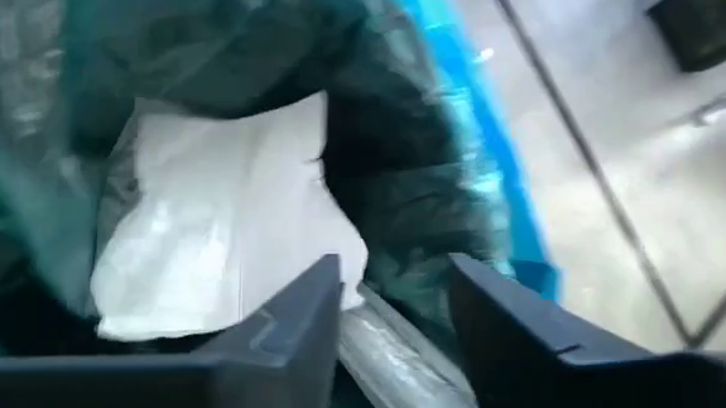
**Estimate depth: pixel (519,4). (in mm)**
about 2036 millimetres

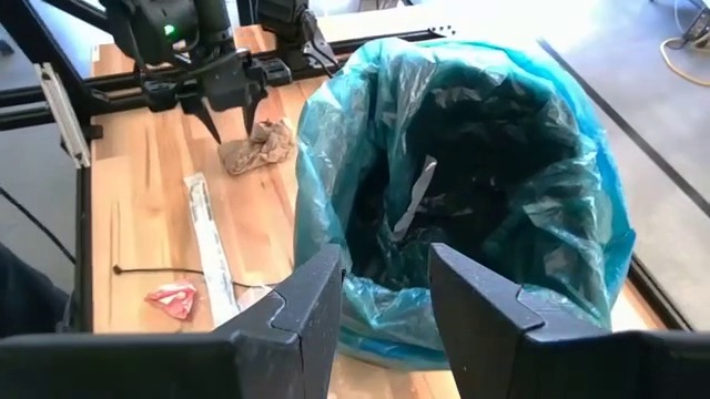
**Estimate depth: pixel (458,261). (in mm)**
about 90 millimetres

